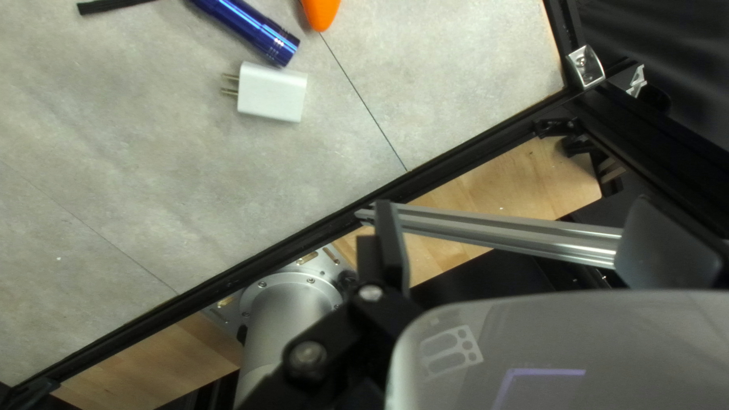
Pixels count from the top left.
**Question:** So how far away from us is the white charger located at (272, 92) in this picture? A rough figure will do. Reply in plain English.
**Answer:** 325 millimetres or so.

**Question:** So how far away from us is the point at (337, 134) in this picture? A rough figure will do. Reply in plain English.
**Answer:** 377 millimetres or so.

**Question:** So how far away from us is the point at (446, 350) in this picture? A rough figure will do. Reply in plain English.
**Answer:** 73 millimetres or so.

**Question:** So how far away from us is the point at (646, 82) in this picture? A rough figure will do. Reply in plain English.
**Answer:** 344 millimetres or so.

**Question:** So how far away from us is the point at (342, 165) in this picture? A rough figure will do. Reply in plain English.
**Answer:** 395 millimetres or so.

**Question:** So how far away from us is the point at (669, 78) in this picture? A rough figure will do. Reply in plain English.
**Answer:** 360 millimetres or so.

